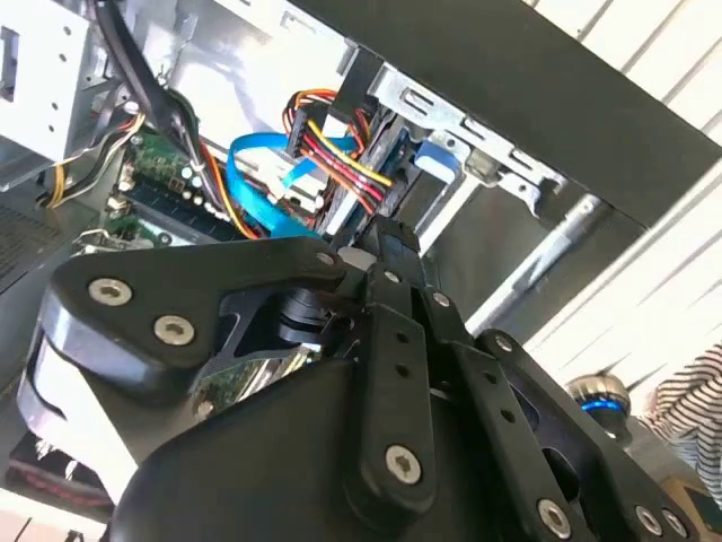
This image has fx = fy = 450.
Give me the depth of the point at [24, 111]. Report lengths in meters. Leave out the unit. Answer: 0.176
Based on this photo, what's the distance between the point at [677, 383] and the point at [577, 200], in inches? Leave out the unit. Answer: 26.8
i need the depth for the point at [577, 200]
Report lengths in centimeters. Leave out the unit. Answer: 17.3
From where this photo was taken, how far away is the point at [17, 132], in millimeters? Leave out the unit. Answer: 180
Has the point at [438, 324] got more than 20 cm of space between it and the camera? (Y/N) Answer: N
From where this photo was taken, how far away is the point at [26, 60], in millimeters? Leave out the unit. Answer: 165
